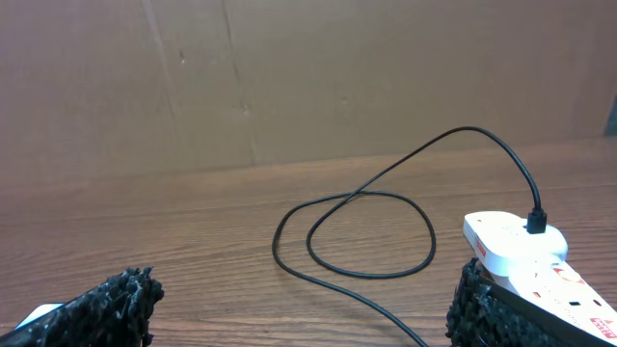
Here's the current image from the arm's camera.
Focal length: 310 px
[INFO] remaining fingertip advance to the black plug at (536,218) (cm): 16.4
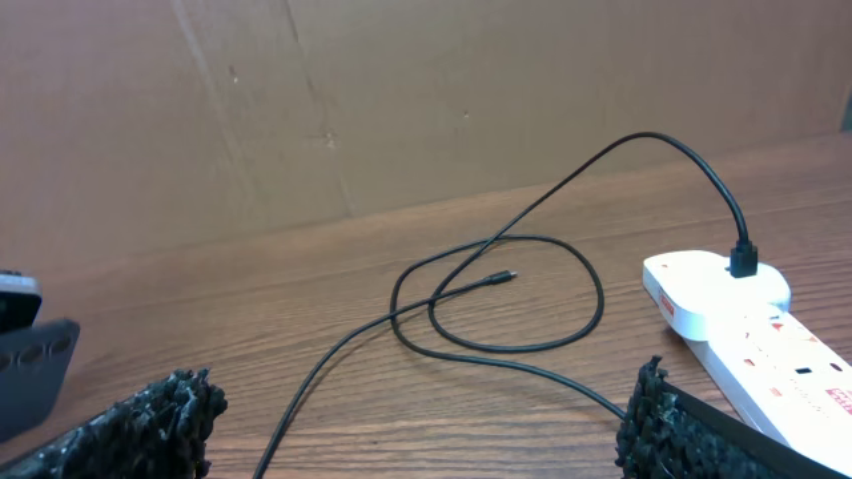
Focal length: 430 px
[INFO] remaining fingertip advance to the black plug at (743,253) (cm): 16.9
